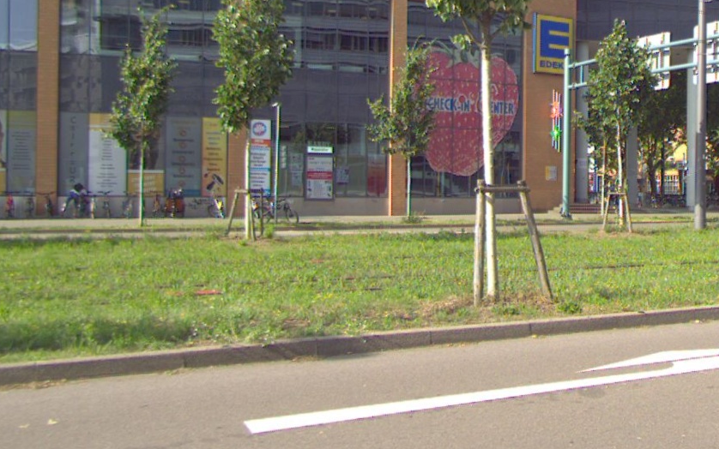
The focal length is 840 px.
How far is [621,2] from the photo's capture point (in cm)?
4865

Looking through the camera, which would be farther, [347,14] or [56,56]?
[347,14]

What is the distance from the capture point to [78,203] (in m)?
37.9

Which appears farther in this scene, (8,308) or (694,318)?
(8,308)

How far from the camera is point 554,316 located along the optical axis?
784cm

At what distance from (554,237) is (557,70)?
86.9 ft

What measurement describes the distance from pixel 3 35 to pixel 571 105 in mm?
24906

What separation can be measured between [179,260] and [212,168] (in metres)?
25.0

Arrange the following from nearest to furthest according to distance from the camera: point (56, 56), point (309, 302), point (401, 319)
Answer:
point (401, 319) → point (309, 302) → point (56, 56)

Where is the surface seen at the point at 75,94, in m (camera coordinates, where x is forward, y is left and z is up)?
(38.69, 11.84, 5.42)

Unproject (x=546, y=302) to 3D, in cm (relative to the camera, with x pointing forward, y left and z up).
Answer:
(849, -191, -77)

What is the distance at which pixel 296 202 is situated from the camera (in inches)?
1615

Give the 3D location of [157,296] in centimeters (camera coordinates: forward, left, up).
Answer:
(1059, 229, -79)

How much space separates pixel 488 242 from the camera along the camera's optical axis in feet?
29.8

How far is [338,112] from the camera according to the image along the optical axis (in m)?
41.4

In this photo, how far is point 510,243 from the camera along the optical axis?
19136 mm

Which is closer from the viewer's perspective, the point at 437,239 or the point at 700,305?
the point at 700,305

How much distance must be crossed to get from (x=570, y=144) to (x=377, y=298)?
3817cm

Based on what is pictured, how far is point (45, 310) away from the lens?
345 inches

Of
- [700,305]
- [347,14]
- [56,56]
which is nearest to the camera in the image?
[700,305]

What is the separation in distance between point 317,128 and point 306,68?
742 cm

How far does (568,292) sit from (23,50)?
3431 centimetres

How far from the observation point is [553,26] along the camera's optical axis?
44.5m
